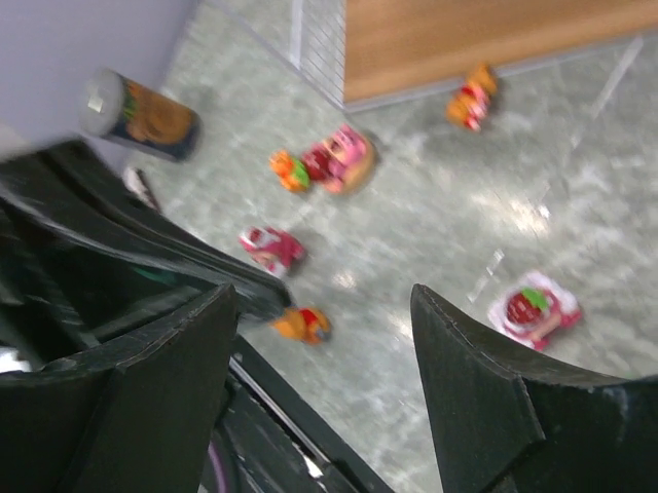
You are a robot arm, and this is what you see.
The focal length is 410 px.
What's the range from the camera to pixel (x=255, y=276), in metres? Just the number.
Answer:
0.171
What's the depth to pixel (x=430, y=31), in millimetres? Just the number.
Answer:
350
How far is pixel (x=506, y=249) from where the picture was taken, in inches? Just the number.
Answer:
12.2
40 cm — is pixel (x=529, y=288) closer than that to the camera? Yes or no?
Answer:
Yes.
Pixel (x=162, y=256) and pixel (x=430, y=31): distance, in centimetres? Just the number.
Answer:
30.9
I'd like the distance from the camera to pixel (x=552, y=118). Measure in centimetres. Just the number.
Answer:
30.4
